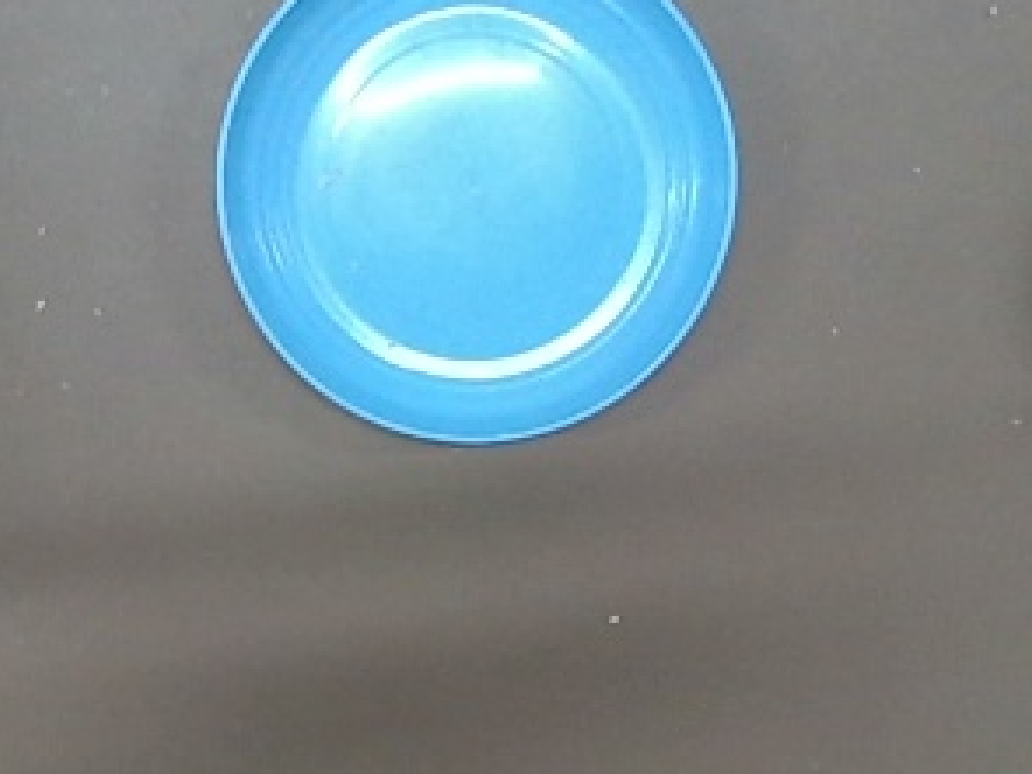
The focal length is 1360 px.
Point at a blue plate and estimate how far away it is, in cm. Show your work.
Pixel: (477, 166)
Endpoints: (260, 324), (693, 35)
Size in the image = √((693 − 260)² + (324 − 35)²) = 521 px
Physical size ≈ 19.8 cm
Distance = focal length × physical size / size in the image = 1360 × 19.8 / 521 = 51.7 cm
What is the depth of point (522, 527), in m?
0.565
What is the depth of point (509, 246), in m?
0.537
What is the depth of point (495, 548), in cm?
56.7
